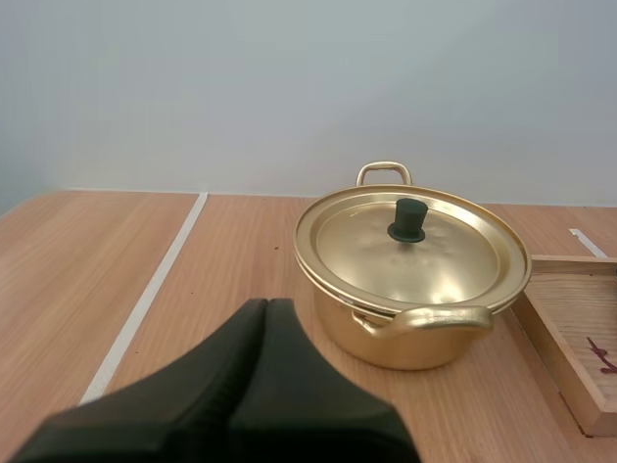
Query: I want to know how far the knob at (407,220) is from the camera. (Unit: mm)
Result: 267
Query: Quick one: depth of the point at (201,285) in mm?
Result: 346
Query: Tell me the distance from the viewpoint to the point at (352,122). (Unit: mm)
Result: 443
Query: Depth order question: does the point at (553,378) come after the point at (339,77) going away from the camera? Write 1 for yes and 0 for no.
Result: 0
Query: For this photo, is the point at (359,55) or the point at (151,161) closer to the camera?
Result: point at (359,55)
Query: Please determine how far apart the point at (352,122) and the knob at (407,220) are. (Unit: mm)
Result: 213
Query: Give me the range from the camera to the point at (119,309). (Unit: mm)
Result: 318
